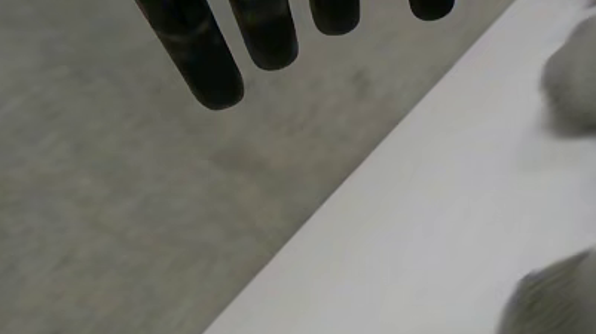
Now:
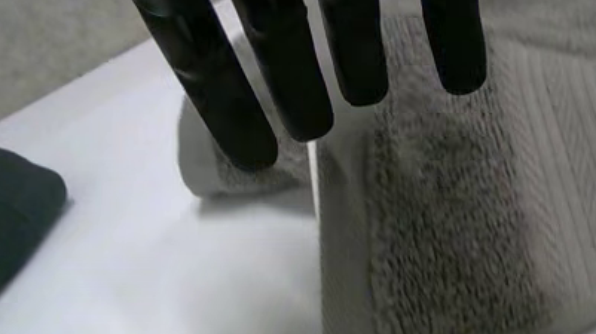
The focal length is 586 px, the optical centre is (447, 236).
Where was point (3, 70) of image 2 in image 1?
out of view
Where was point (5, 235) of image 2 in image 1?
out of view
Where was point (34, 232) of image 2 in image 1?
out of view
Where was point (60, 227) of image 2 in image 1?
out of view
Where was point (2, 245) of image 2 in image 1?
out of view
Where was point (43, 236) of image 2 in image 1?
out of view
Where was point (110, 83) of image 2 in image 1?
out of view
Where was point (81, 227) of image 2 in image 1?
out of view
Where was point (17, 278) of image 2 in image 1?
out of view
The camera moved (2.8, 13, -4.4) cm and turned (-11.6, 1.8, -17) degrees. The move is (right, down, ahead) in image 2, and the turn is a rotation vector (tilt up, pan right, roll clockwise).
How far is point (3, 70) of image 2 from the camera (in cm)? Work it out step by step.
Same point in image 1: out of view, so can't triangulate
Estimated depth ≈ 56.6 cm
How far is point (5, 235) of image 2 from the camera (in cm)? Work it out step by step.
Same point in image 1: out of view, so can't triangulate
Estimated depth ≈ 29.6 cm
